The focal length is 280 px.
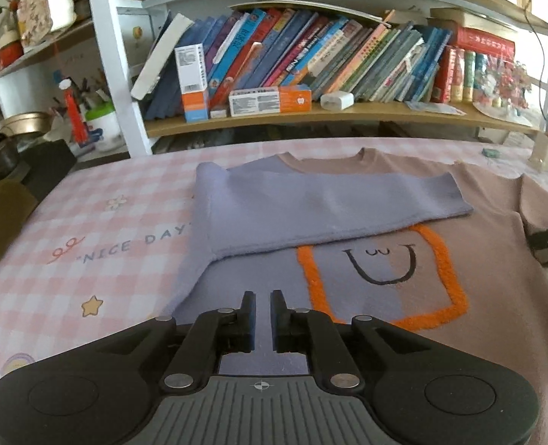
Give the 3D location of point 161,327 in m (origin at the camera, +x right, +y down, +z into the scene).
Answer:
(-0.036, 0.034, 0.082)

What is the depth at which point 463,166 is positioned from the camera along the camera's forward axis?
0.352 metres

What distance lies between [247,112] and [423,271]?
39.2 cm

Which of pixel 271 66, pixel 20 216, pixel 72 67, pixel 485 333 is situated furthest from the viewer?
pixel 72 67

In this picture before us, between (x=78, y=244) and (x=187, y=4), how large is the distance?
2.037 ft

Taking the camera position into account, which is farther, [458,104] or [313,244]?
[458,104]

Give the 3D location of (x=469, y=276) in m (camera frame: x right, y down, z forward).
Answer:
(0.177, 0.047, 0.209)

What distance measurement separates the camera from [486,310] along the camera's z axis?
0.178 metres

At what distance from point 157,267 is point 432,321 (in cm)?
25.0

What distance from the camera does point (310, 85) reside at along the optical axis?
50.7 cm

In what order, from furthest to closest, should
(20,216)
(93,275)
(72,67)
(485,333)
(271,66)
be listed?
(72,67) → (271,66) → (20,216) → (93,275) → (485,333)

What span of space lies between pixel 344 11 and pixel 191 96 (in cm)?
31.2

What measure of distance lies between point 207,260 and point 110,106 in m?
0.474

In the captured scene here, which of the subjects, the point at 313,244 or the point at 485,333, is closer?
the point at 485,333

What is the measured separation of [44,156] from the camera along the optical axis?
1.447ft

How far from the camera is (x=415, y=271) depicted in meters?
0.221

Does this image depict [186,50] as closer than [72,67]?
Yes

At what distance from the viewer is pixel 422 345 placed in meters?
0.070

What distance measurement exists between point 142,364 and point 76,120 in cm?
58.5

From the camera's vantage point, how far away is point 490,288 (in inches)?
7.64

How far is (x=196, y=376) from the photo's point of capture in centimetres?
5.9

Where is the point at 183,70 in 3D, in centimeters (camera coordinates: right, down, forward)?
(-15.3, -26.5, 42.2)

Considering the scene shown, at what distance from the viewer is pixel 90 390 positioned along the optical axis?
0.154ft
